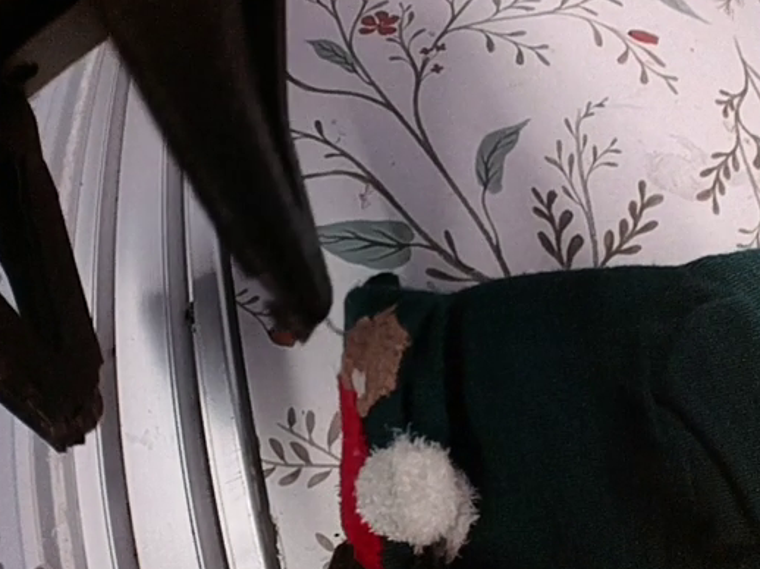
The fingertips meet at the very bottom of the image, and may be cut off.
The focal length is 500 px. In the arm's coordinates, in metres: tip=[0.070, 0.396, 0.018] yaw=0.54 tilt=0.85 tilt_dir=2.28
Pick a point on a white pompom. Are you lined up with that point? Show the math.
White pompom: pixel (414, 493)
Where the gripper would land if it went straight down: (386, 561)
Error right in the image ≈ 0.010 m
Error up in the image ≈ 0.014 m
Image right, in the arm's axes = (cos(yaw), sin(yaw)) = (cos(0.54), sin(0.54)) = (0.858, 0.514)
Image up, in the arm's axes = (-sin(yaw), cos(yaw)) = (-0.514, 0.858)
Move = error right · image right + error up · image up = 0.010 · (0.858, 0.514) + 0.014 · (-0.514, 0.858) = (0.001, 0.017) m
New position = tip + move = (0.070, 0.396) + (0.001, 0.017) = (0.071, 0.413) m
Length of the move = √(0.001² + 0.017²) = 0.017 m
Lined up (within 0.02 m)? 0.017 < 0.02, so yes
